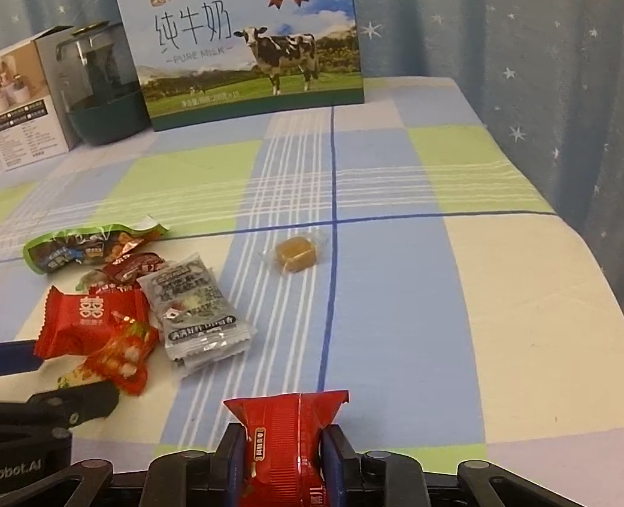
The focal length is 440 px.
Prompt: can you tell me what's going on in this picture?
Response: a black gripper is holding a red wrapped packet over a checkered tablecloth, with more small wrapped snacks to the left and boxes at the back.

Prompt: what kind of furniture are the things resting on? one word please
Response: table

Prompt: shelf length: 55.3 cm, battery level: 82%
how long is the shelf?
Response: 55.3 cm

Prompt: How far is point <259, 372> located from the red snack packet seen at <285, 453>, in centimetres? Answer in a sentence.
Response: The distance of point <259, 372> from the red snack packet seen at <285, 453> is about 9.6 centimeters.

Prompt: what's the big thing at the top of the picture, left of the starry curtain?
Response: it's a box of pure milk with a cow on it.

